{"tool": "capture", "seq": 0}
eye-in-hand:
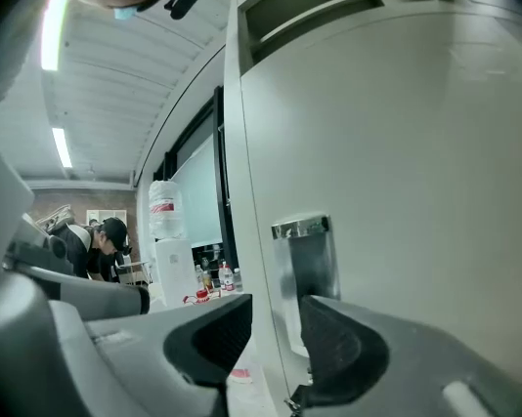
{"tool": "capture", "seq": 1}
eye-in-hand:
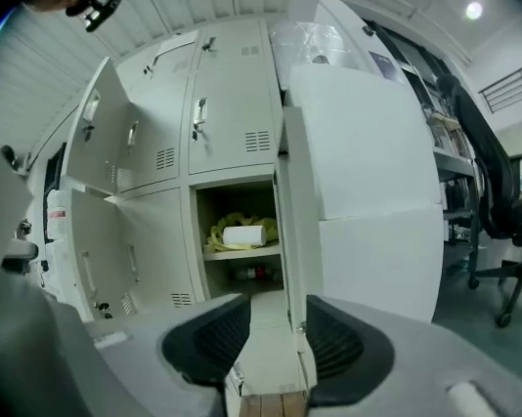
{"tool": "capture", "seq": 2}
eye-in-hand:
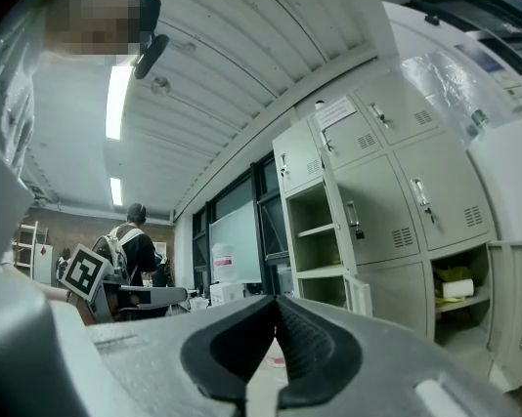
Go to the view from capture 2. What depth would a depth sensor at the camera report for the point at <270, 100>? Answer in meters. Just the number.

1.73

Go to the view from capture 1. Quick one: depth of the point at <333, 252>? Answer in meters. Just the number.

0.31

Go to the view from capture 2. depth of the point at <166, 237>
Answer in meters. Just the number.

4.35

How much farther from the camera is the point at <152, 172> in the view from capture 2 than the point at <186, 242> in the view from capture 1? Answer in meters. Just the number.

2.30

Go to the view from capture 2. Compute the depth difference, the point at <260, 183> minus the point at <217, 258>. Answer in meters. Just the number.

0.68

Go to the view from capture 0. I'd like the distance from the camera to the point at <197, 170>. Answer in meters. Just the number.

1.89

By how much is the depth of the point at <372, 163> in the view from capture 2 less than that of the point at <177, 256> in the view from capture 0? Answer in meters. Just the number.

0.48

